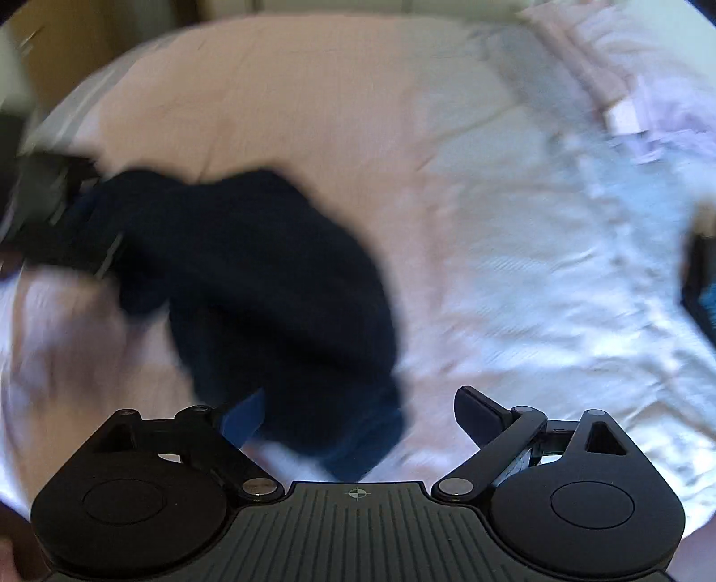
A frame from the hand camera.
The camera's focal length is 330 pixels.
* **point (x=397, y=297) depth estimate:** 12 in.
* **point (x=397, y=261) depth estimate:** 13 in.
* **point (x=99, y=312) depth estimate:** 11 in.
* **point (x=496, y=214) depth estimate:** 14 in.
